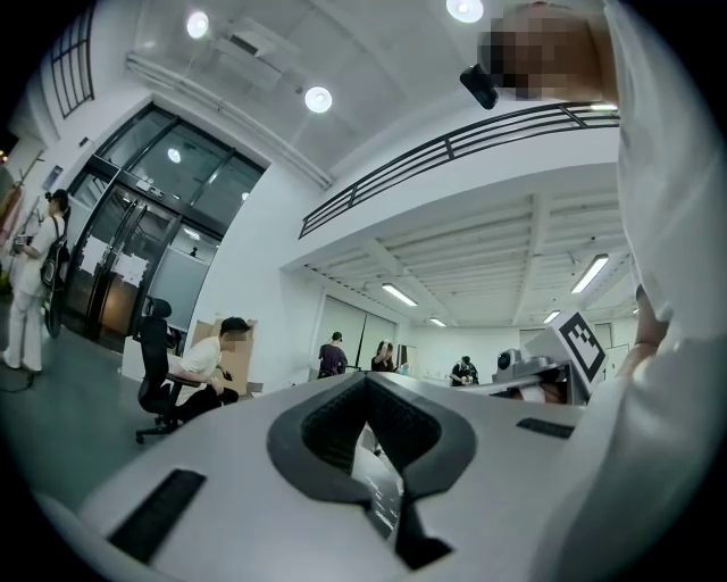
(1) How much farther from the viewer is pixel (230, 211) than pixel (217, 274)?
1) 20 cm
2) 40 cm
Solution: 2) 40 cm
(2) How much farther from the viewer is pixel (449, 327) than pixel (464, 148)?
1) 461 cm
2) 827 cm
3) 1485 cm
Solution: 1) 461 cm
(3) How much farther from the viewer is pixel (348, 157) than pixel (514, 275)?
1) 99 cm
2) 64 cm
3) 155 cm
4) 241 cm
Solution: 1) 99 cm
